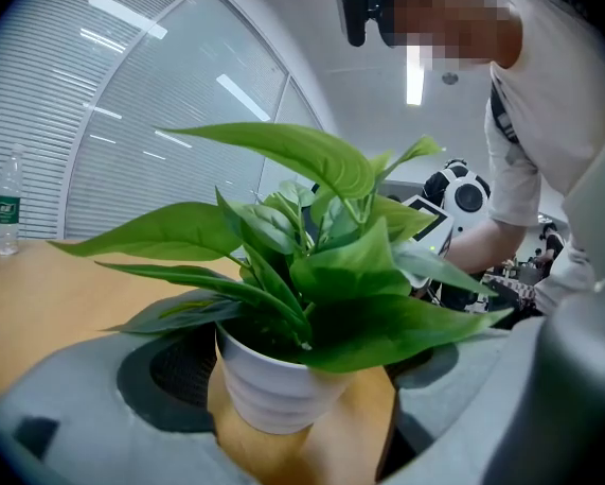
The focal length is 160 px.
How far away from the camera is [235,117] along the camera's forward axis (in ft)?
2.744

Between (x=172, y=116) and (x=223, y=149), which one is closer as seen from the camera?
(x=172, y=116)

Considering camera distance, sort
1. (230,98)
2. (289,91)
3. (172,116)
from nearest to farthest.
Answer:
1. (172,116)
2. (230,98)
3. (289,91)

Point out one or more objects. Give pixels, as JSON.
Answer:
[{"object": "flower pot", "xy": [272, 386]}]

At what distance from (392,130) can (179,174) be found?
3.233 m

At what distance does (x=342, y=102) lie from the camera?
7.686 ft

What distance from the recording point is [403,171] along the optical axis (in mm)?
2520

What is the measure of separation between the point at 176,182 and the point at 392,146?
11.038 feet

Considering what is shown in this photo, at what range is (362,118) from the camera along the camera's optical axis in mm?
2442

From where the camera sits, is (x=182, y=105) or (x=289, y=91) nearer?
(x=182, y=105)

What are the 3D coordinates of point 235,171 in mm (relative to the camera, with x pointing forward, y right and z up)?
(961, -444, 473)

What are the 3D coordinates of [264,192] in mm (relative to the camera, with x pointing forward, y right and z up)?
(1249, -311, 407)

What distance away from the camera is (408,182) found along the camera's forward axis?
2550 mm

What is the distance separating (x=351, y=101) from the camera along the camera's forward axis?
7.375ft

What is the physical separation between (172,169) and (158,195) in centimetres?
14.9

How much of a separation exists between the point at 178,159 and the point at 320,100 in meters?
2.244

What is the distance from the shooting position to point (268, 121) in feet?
3.607

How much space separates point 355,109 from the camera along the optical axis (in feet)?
7.757
